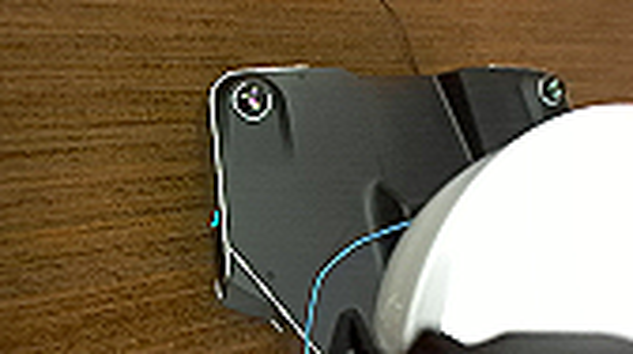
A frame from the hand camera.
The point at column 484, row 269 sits 5.2 inches from the camera.
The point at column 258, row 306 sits 17.1 inches from the camera.
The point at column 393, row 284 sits 5.2 inches from the camera.
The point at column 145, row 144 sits 24.9 inches from the camera.
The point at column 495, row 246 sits 5.2 inches from the camera.
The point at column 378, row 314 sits 5.4 inches from the camera.
